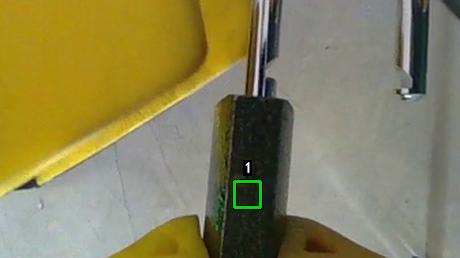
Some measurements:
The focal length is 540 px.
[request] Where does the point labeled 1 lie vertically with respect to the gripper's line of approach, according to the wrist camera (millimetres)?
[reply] Offset is 21 mm up.
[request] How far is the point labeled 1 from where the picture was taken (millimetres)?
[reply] Maybe 76 mm.
